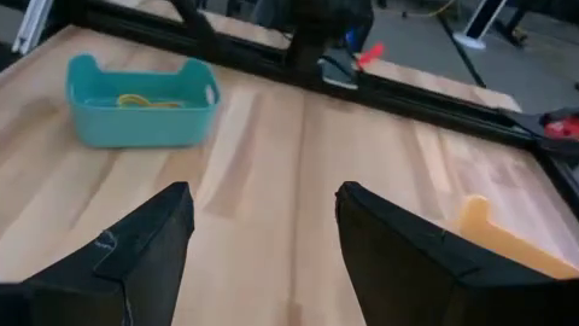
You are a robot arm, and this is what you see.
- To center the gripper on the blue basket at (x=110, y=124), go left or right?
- Left.
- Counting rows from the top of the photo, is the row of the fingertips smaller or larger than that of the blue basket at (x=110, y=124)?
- Larger.
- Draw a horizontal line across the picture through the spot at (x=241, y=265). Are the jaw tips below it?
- No.
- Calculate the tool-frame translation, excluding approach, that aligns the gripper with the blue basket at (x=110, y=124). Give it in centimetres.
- Left by 13.0 cm, down by 6.8 cm.
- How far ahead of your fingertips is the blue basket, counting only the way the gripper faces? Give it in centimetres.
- 26.1 cm.
